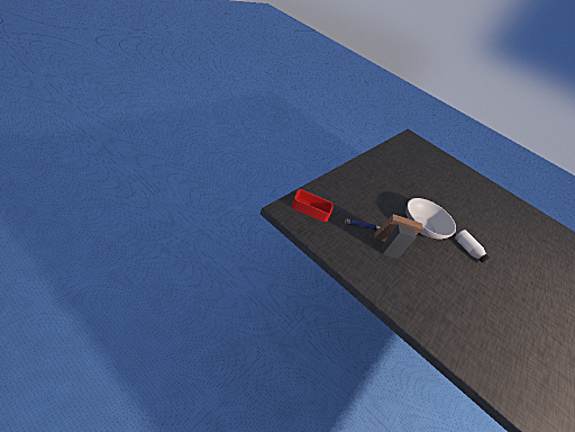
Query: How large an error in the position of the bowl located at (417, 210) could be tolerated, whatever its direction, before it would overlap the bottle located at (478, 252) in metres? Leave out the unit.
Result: 0.03
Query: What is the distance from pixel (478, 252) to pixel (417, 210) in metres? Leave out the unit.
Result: 0.23
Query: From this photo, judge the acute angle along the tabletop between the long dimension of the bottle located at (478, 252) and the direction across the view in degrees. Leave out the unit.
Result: 64
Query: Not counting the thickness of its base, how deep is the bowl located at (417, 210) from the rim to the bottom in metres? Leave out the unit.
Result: 0.05
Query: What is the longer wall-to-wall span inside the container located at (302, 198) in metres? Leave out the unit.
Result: 0.11
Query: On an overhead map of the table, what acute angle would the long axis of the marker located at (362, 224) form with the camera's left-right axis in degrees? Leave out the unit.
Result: 1
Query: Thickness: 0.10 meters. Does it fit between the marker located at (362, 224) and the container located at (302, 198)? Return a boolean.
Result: false
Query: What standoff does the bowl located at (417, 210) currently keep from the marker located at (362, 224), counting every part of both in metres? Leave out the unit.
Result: 0.10
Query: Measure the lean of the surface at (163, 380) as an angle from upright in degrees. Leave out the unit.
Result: 90
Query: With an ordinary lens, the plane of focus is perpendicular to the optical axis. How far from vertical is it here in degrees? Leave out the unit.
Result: 42
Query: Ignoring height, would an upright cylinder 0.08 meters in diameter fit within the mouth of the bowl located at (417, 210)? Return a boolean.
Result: true
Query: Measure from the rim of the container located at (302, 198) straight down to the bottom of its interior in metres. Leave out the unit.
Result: 0.03
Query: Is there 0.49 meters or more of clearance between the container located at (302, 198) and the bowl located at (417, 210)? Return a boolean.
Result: false
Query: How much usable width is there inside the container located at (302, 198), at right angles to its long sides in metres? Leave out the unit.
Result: 0.05
